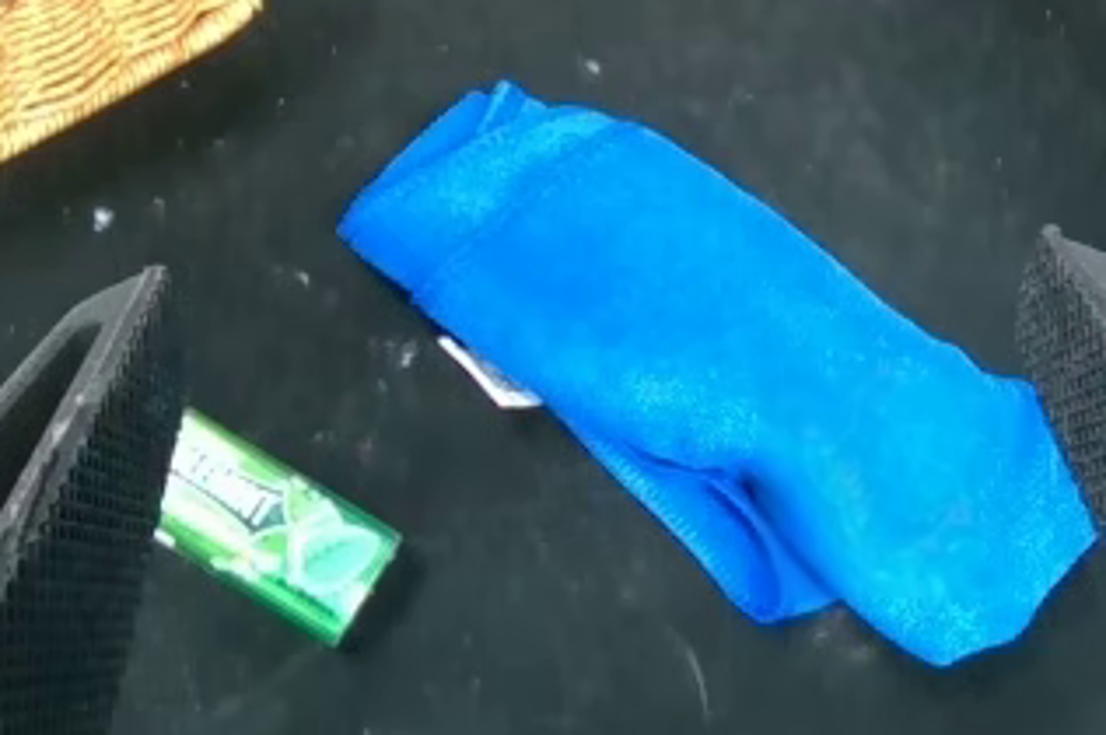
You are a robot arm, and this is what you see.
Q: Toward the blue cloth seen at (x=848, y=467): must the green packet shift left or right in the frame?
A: Right
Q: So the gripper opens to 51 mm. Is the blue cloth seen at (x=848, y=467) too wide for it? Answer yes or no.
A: Yes
